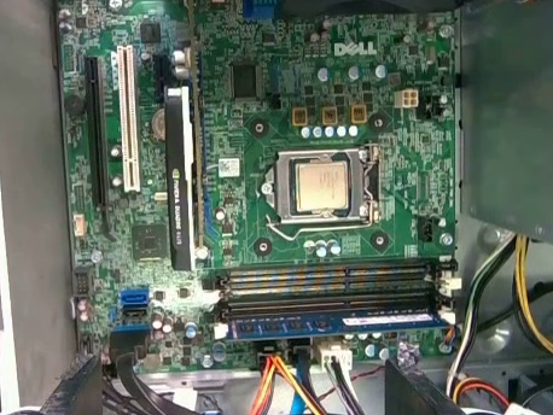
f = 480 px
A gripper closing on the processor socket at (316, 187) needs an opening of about 4.5 centimetres.
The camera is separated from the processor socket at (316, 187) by 29.6 centimetres.
